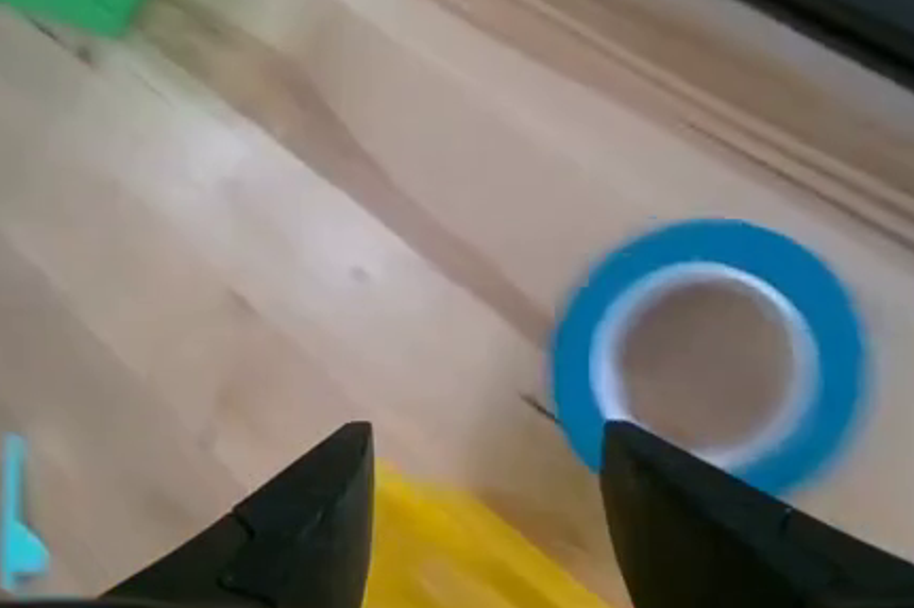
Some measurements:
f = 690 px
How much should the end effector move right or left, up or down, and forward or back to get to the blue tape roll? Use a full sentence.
In the tool frame, the blue tape roll is offset from the fingertips by 53mm to the right, 21mm up and 48mm forward.
